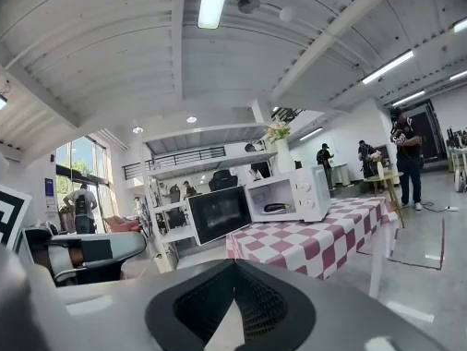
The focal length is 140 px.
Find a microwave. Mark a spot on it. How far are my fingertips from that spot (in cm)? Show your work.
Where the fingertips would meet: pixel (227, 257), depth ≈ 10.7 cm
Microwave: pixel (221, 212), depth ≈ 74.2 cm
Forward = object depth - fingertip depth = 74.2 - 10.7 = 63.5 cm
Right of the fingertips ≈ -7.6 cm
Down from the fingertips ≈ 5.9 cm
Distance = √(forward² + right² + down²) = √(63.5² + (-7.6)² + 5.9²) = 64.2 cm
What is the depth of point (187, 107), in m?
2.14
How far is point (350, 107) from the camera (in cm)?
319.3
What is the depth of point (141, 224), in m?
3.44
